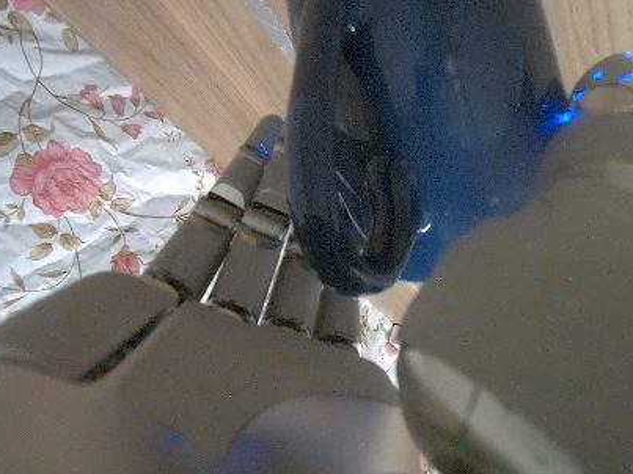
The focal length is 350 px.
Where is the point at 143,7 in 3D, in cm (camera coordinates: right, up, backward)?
(-15.2, 18.7, -31.1)

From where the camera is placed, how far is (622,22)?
0.18m

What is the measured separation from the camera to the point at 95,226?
1.306 ft

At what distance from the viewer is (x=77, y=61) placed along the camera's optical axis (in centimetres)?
38.8

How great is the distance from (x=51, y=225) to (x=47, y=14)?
0.667 feet

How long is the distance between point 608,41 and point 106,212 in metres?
0.46

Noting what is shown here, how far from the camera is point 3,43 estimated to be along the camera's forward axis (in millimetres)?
345

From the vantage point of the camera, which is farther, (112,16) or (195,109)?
(195,109)

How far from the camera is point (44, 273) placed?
1.192 feet

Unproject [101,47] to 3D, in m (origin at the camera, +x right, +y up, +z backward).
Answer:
(-0.236, 0.191, -0.385)

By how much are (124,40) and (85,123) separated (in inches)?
3.92

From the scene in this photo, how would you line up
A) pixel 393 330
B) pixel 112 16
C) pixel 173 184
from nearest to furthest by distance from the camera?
pixel 112 16
pixel 173 184
pixel 393 330

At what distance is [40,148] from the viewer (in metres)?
0.36

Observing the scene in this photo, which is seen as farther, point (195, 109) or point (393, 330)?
point (393, 330)

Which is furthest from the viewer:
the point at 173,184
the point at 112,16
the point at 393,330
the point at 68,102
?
the point at 393,330

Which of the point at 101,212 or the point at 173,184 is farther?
the point at 173,184

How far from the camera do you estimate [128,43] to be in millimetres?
360

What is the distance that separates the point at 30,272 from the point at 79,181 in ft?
0.33

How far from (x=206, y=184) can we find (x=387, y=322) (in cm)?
48.9

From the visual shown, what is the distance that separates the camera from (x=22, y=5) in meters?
0.35

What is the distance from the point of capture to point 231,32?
29.4cm

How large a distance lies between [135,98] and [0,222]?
191mm

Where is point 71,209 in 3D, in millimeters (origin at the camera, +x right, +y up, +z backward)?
(-269, 27, -382)
